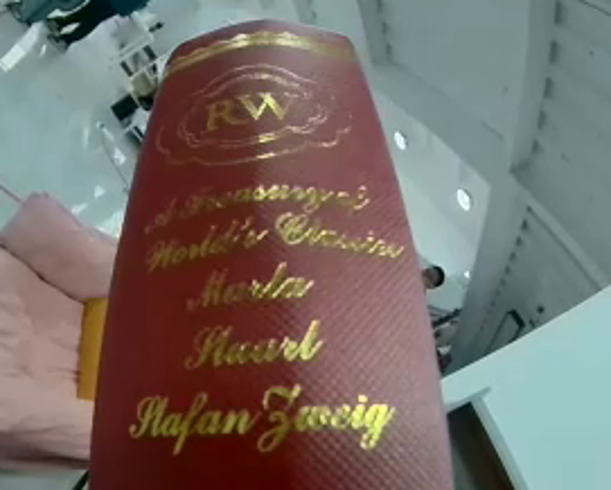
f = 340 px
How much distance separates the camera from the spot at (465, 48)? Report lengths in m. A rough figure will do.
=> 2.5 m
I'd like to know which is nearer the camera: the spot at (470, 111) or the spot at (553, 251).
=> The spot at (553, 251)
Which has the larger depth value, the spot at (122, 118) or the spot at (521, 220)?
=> The spot at (122, 118)
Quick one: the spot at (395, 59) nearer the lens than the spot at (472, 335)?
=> Yes
